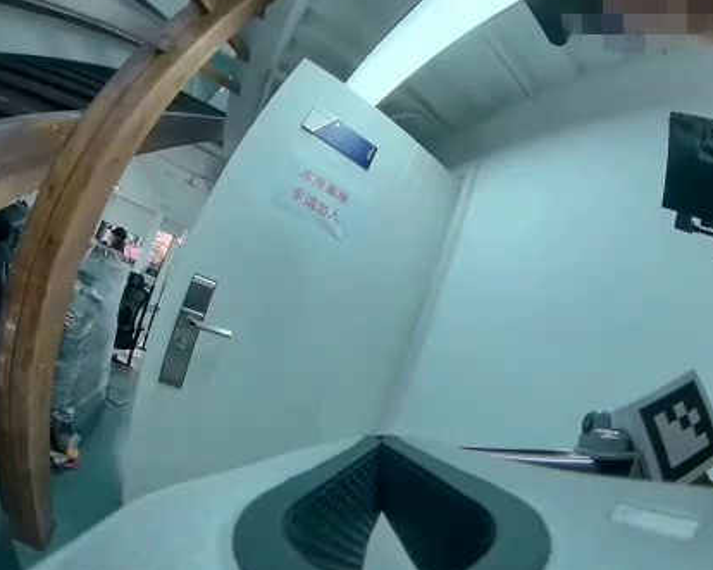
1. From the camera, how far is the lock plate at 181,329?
about 66.2 centimetres
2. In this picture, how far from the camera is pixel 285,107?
about 79.2 centimetres
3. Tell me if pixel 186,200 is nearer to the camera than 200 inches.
yep
